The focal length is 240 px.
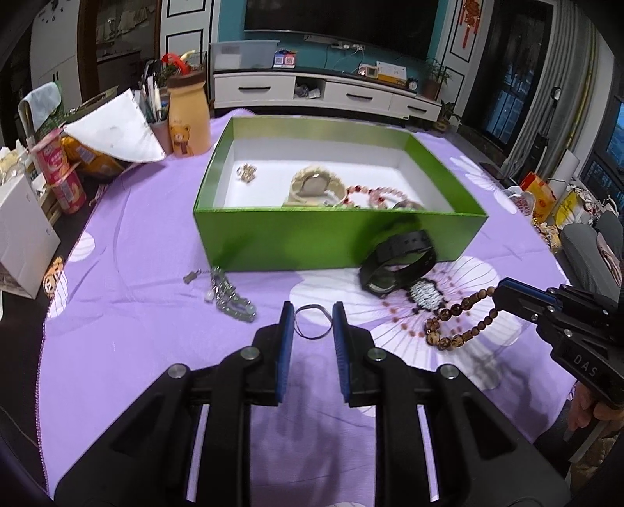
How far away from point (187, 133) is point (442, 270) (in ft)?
1.326

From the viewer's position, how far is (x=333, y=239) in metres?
0.193

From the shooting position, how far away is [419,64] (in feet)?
5.505

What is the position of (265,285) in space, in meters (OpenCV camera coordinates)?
(-0.041, 0.034, 0.205)

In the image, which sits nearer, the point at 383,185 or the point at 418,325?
the point at 418,325

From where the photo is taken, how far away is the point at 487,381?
0.514ft

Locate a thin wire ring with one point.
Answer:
(312, 323)

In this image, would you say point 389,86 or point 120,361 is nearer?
point 120,361

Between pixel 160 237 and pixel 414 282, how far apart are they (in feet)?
0.893

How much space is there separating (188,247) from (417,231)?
21.4 cm

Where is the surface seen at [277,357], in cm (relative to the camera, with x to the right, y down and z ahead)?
(-1.2, 4.0, 8.0)

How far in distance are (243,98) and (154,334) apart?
1810 mm

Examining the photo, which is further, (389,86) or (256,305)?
(389,86)

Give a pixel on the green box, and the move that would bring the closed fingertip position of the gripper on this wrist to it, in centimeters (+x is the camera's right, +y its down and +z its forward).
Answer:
(335, 238), offset (2.0, -4.2, 6.2)

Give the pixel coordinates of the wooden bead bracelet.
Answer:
(460, 317)

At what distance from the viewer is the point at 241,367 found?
7.1 cm

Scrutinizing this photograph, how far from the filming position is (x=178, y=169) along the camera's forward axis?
30.9 centimetres

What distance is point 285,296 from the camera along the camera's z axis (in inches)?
7.89

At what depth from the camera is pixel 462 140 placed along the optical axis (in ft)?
7.218

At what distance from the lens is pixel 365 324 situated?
191mm
